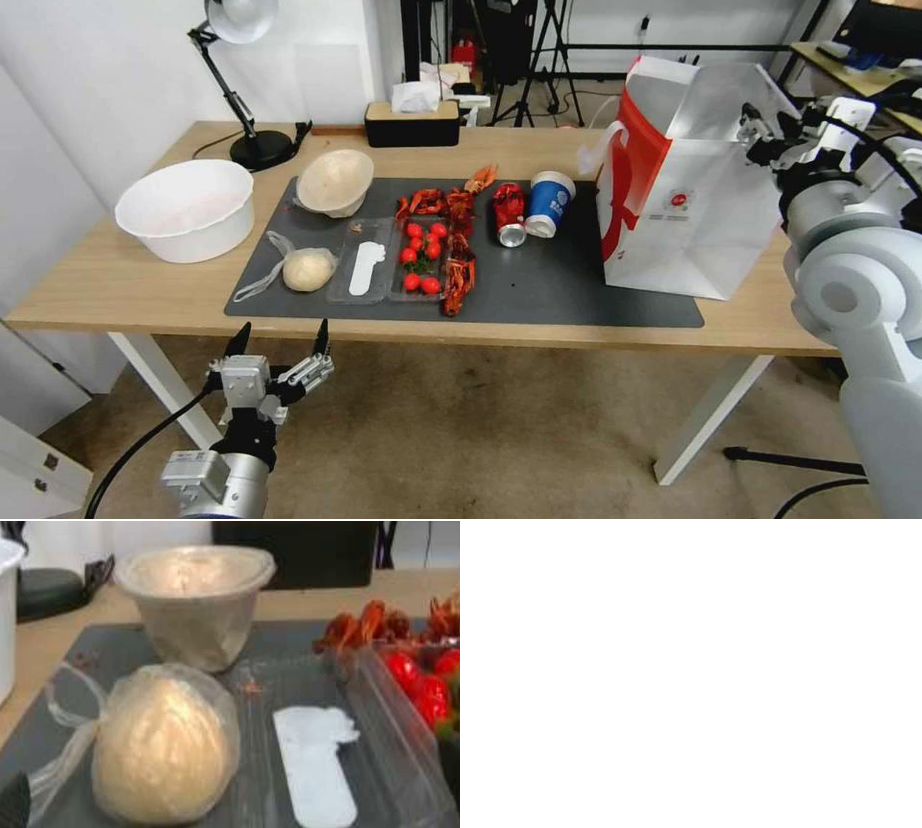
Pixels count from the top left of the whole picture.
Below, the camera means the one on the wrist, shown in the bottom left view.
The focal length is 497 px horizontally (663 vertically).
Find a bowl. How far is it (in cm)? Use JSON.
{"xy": [197, 601], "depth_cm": 38.2}
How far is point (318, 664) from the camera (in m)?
0.422
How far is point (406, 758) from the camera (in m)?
0.292
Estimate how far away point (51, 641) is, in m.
0.559
